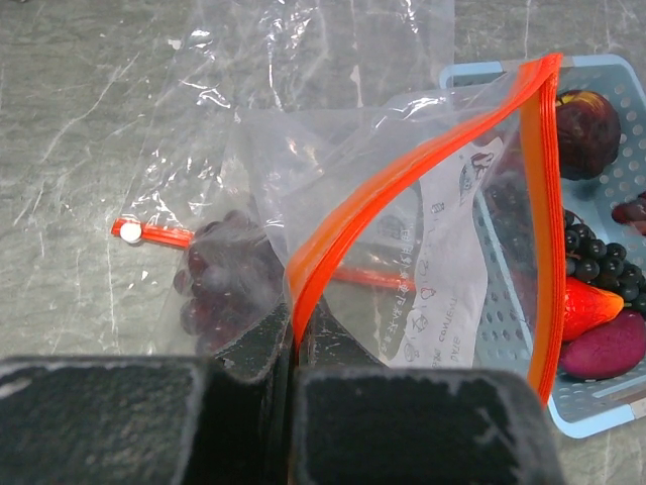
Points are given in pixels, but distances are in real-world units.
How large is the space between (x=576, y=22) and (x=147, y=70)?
1.705ft

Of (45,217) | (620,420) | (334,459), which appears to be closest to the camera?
(334,459)

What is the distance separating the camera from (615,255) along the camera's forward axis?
334mm

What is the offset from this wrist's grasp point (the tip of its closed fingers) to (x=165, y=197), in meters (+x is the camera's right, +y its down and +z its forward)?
(-0.134, -0.059, 0.183)

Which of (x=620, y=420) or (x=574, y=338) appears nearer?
(x=620, y=420)

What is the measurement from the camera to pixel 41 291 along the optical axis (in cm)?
29.5

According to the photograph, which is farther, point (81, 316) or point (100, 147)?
point (100, 147)

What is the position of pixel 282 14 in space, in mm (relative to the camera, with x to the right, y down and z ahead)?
(-41, -239, 406)

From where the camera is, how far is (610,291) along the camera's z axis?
34.2cm

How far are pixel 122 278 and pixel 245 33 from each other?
0.263 metres

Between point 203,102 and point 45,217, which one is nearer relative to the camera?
point 45,217

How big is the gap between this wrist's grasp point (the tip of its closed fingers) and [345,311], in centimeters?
19.5

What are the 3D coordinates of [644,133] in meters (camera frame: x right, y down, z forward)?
(0.303, -0.105, 0.367)

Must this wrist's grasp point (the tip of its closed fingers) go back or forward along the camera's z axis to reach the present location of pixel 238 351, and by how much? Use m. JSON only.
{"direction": "back", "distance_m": 0.062}

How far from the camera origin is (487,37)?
0.459m

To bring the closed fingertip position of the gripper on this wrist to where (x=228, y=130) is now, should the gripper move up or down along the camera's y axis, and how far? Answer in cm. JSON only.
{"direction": "up", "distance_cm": 12.3}

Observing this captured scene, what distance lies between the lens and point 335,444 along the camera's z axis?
0.100 feet

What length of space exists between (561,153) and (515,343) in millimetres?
201

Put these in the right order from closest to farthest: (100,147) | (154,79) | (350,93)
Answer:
1. (100,147)
2. (154,79)
3. (350,93)

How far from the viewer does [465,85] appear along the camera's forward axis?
33.8 cm

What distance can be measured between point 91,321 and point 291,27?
13.14 inches

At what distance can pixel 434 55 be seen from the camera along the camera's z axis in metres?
0.435

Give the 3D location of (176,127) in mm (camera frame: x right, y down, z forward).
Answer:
(-130, -105, 350)

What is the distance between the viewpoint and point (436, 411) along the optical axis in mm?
32

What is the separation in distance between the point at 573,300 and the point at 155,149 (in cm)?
37.5

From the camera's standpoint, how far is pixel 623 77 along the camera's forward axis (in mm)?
374

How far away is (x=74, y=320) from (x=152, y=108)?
0.625 feet
